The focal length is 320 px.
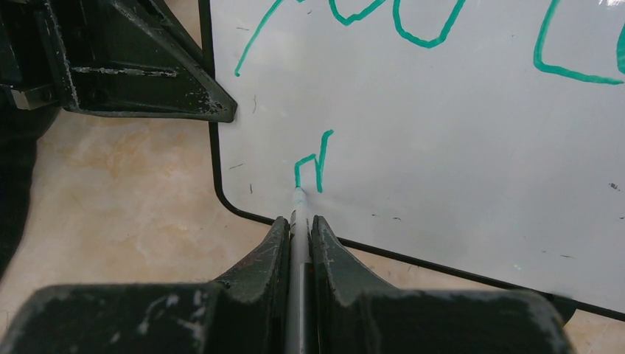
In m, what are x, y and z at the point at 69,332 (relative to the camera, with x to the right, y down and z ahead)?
(-0.024, 0.015, 0.031)

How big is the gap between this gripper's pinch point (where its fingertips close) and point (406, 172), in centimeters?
6.9

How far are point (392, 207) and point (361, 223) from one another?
0.078 ft

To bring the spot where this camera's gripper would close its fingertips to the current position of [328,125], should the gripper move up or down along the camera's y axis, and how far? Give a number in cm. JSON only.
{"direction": "up", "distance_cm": 5.1}

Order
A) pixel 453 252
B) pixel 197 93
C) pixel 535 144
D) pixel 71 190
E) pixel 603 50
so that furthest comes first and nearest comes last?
pixel 71 190 > pixel 453 252 > pixel 197 93 > pixel 535 144 > pixel 603 50

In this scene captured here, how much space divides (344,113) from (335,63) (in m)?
0.03

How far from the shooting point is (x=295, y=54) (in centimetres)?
16.1

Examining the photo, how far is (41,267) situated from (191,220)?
116 millimetres

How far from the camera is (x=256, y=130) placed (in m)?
0.19

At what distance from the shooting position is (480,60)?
14.0cm

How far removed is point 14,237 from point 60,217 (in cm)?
3.3

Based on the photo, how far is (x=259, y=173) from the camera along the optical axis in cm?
20.7

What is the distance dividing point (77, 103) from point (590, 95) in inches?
9.85

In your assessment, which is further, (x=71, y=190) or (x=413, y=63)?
(x=71, y=190)

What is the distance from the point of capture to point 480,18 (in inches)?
5.18

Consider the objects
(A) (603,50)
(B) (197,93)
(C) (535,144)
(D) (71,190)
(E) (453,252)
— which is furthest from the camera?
(D) (71,190)

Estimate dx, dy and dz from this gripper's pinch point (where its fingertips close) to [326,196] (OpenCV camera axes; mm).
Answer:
(12, -10, 54)

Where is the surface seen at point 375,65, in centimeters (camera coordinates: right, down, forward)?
(3.0, -5.5, 15.3)

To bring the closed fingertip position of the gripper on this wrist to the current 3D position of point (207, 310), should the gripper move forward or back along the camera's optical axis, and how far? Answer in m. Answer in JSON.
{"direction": "back", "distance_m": 0.116}

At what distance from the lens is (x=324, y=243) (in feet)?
0.34

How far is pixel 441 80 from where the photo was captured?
14.9cm

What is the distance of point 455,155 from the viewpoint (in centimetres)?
16.6

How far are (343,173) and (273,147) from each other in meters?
0.05

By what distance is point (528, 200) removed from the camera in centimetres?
16.8

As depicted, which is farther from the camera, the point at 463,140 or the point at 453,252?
the point at 453,252

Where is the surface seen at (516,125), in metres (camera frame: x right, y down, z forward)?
(0.097, -0.026, 0.150)

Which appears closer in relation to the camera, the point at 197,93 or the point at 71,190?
the point at 197,93
